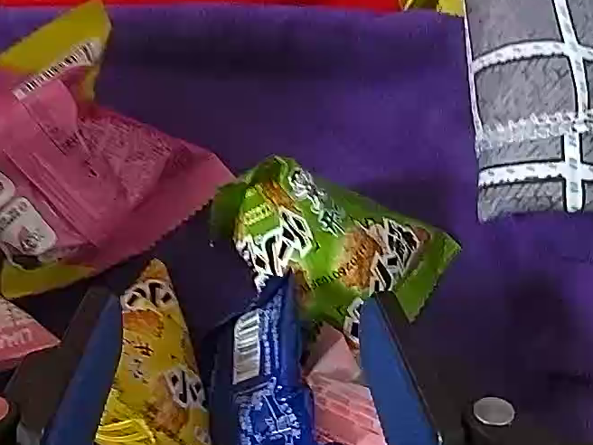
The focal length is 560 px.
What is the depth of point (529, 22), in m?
0.171
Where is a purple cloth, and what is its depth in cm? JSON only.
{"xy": [528, 318], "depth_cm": 15.7}
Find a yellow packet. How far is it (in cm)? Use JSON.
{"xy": [156, 412], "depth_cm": 14.3}
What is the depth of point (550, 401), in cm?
13.7
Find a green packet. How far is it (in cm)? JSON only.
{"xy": [347, 249], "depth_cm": 15.8}
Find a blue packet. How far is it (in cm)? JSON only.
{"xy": [262, 429], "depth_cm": 14.6}
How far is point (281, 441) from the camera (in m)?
0.142
